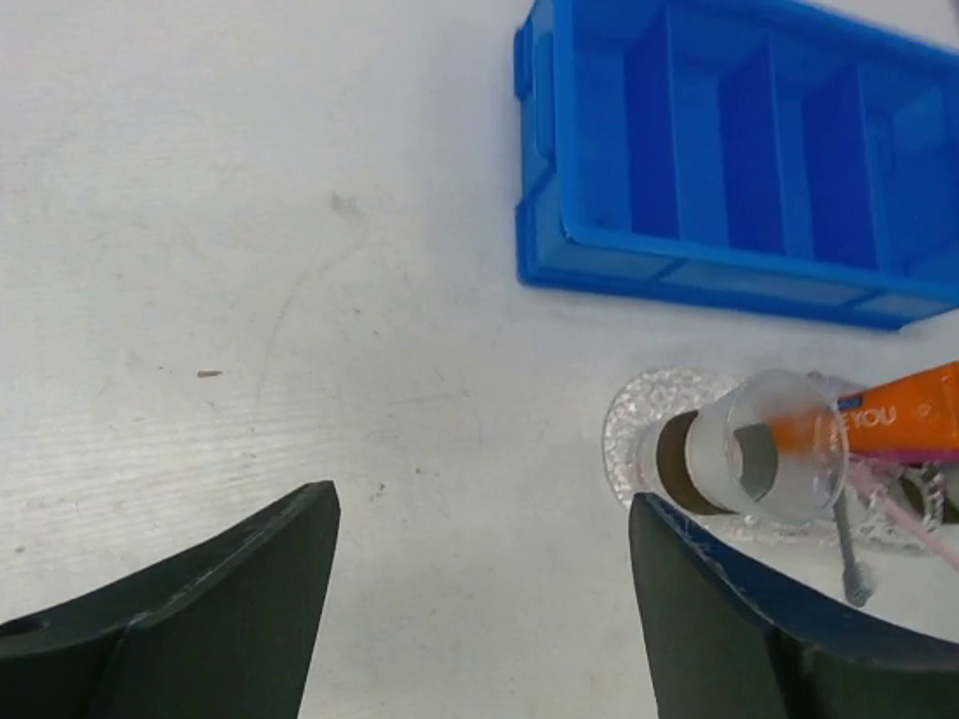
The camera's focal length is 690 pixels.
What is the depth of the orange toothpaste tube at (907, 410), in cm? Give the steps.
Physical size ≈ 3.8 cm
Endpoints: (900, 381), (917, 448)
Size in pixels = √((917 − 900)² + (448 − 381)²) = 69 px
Distance = focal length × physical size ÷ size in pixels = 690 × 3.8 ÷ 69 = 38.0 cm
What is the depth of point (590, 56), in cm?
48.8
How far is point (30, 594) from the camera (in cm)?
33.0
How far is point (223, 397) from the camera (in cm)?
37.5
